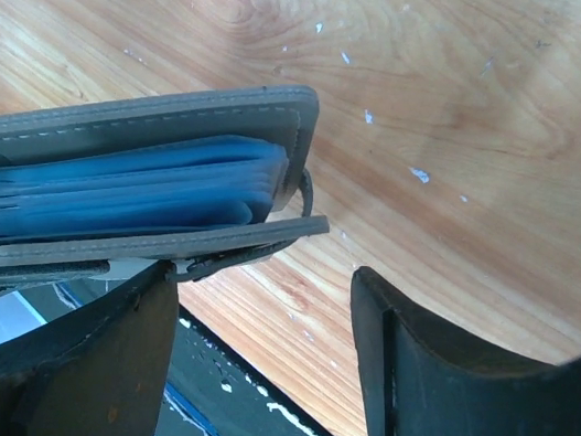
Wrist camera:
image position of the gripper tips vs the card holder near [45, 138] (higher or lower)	lower
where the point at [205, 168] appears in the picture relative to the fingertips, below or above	above
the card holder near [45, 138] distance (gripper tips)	8.3 cm
